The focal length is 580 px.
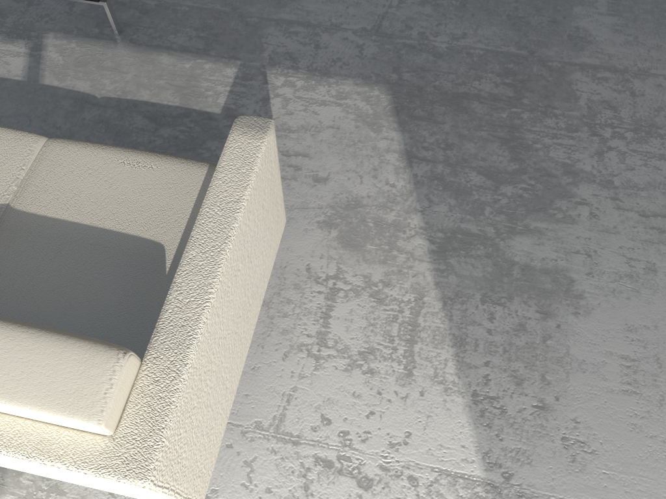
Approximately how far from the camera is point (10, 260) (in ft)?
4.46

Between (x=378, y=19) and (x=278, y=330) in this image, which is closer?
(x=278, y=330)

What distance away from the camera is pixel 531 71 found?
219 centimetres

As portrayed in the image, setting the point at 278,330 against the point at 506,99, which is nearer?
the point at 278,330

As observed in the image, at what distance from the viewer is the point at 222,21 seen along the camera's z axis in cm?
232

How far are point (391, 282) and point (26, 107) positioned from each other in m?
1.47

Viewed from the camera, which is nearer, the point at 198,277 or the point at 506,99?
the point at 198,277

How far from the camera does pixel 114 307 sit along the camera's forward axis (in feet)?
4.27

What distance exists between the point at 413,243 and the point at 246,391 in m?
0.68

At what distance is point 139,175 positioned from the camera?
4.85 ft

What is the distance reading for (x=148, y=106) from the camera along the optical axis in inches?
82.6

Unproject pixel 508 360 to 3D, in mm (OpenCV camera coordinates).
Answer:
(500, 315, 1639)

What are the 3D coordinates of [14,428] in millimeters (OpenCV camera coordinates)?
(-533, 300, 966)

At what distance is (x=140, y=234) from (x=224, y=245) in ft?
1.18

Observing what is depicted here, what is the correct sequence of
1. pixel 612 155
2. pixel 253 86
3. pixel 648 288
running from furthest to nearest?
pixel 253 86 > pixel 612 155 > pixel 648 288

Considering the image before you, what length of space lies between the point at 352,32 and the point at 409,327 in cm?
126

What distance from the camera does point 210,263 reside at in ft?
3.67

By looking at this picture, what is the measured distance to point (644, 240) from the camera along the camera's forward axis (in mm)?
1834

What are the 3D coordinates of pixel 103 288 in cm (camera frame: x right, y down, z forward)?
(-53, 9, 132)

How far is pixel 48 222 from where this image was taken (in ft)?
4.62

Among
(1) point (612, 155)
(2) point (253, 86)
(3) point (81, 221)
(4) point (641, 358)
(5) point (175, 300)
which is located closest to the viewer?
(5) point (175, 300)

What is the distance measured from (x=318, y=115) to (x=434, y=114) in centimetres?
42

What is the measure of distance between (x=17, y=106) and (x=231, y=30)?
844mm
